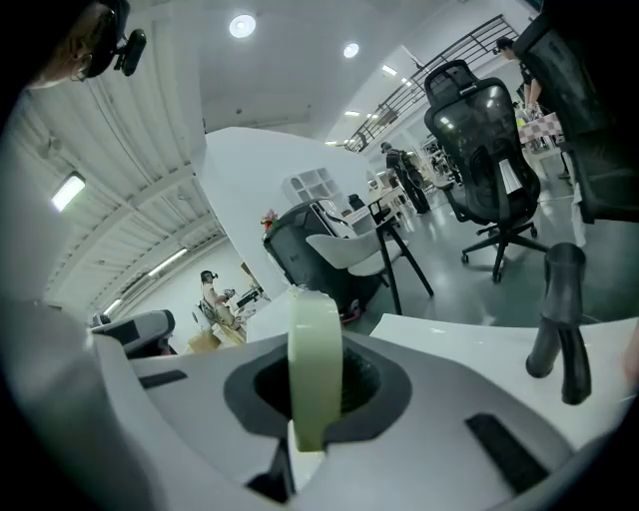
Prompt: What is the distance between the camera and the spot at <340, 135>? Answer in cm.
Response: Roughly 591.2cm

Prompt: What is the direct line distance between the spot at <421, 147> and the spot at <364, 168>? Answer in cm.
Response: Roughly 228.6cm

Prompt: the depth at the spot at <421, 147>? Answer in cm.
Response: Roughly 372.4cm

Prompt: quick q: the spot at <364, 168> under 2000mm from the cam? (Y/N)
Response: N

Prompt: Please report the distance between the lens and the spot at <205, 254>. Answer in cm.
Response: Roughly 401.1cm

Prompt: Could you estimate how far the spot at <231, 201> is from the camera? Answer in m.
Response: Roughly 1.380m

